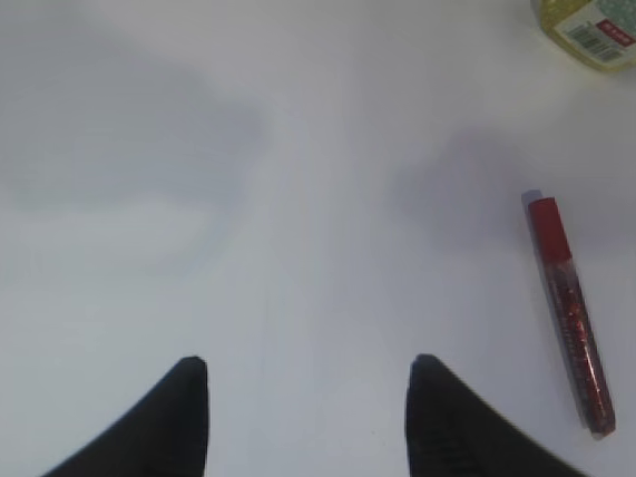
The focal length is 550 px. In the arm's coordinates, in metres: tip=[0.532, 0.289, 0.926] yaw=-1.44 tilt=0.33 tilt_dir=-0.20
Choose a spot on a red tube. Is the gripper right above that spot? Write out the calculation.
Red tube: pixel (559, 272)
Going straight down, the gripper lands at: (270, 294)
Error right in the image ≈ 0.146 m
Error up in the image ≈ 0.011 m
Image right, in the arm's axes = (cos(yaw), sin(yaw)) = (cos(-1.44), sin(-1.44)) = (0.130, -0.991)
Image up, in the arm's axes = (-sin(yaw), cos(yaw)) = (0.991, 0.130)
Move = error right × image right + error up × image up = 0.146 × (0.130, -0.991) + 0.011 × (0.991, 0.130) = (0.030, -0.143) m
Goal = tip + move = (0.532, 0.289) + (0.030, -0.143) = (0.562, 0.146) m
Length of the move = √(0.030² + (-0.143)²) = 0.146 m
Lined up (within 0.02 m)? 0.146 ≥ 0.02, so no
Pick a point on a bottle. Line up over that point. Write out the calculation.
Bottle: pixel (608, 33)
Going straight down, the gripper lands at: (270, 294)
Error right in the image ≈ 0.155 m
Error up in the image ≈ 0.124 m
Image right, in the arm's axes = (cos(yaw), sin(yaw)) = (cos(-1.44), sin(-1.44)) = (0.130, -0.991)
Image up, in the arm's axes = (-sin(yaw), cos(yaw)) = (0.991, 0.130)
Move = error right × image right + error up × image up = 0.155 × (0.130, -0.991) + 0.124 × (0.991, 0.130) = (0.143, -0.137) m
Goal = tip + move = (0.532, 0.289) + (0.143, -0.137) = (0.675, 0.152) m
Length of the move = √(0.143² + (-0.137)²) = 0.198 m
Lined up already (within 0.02 m)? 0.198 ≥ 0.02, so no
